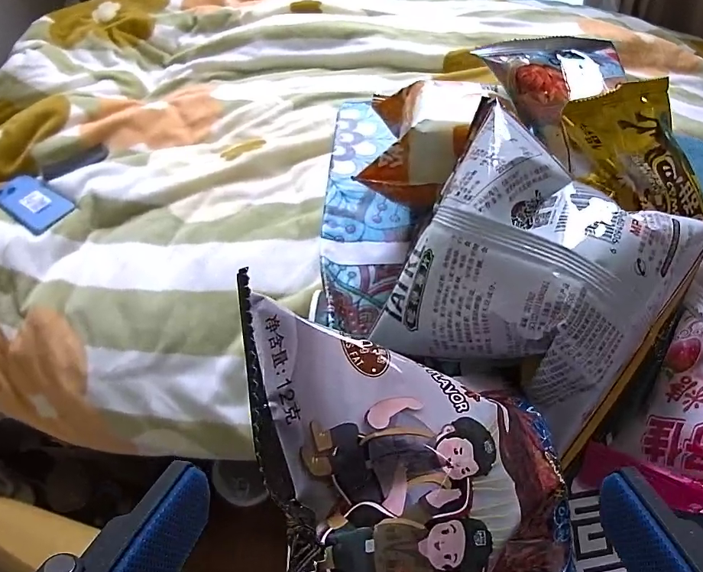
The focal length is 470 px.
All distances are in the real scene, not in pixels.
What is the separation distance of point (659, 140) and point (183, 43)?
99.6 cm

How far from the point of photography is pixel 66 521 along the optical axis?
19.01 inches

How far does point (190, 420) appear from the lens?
1.545 ft

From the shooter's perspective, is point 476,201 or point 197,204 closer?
point 476,201

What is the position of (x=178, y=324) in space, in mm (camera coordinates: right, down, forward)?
(-191, 38, 495)

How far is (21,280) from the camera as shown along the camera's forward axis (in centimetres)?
52.0

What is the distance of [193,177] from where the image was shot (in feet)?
2.01

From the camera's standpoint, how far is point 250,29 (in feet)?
2.79

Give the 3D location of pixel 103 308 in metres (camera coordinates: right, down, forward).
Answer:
(-0.297, 0.019, 0.509)

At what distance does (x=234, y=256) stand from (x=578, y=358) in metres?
0.45

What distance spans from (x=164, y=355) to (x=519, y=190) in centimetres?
43.1

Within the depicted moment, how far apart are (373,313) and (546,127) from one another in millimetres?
123

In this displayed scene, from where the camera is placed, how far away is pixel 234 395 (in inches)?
18.29

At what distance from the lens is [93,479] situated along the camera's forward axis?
0.77m

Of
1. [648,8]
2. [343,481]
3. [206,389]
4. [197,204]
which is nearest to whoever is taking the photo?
[343,481]

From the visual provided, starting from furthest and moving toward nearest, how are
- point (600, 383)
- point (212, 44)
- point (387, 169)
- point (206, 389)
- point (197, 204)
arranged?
point (212, 44) → point (197, 204) → point (206, 389) → point (387, 169) → point (600, 383)

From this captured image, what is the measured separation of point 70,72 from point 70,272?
49.1 centimetres

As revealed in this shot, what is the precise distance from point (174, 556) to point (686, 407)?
16.6cm

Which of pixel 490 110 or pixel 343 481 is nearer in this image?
pixel 343 481

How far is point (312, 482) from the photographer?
87 millimetres

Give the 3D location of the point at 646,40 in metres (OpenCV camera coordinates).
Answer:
(0.622, -0.570, 0.795)

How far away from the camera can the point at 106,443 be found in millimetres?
503

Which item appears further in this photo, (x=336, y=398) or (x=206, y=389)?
(x=206, y=389)
